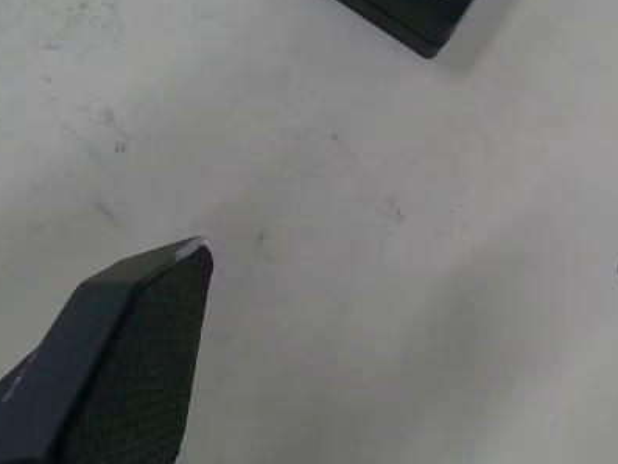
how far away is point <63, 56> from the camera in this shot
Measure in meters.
0.15
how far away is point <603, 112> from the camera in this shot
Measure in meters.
0.16
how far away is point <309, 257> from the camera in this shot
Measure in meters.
0.15
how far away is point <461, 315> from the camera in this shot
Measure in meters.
0.15
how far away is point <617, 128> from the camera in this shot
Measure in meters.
0.16
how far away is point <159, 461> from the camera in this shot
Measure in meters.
0.08
